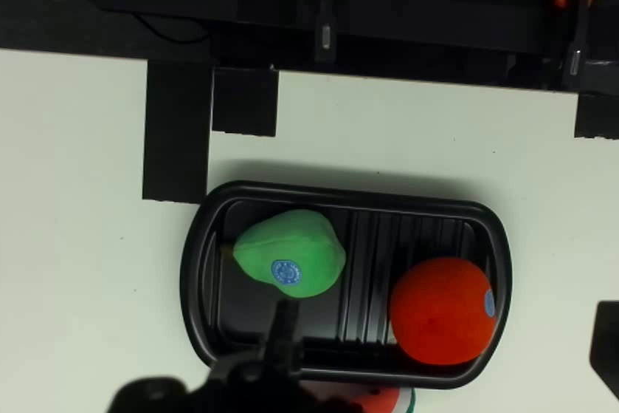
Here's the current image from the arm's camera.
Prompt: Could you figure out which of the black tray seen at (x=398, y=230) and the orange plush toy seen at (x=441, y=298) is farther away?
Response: The black tray.

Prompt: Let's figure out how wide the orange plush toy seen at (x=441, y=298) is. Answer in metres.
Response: 0.075 m.

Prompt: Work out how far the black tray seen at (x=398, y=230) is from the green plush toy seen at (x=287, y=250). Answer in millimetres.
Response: 104 mm.

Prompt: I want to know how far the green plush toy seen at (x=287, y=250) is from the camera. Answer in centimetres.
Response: 38.2 cm.

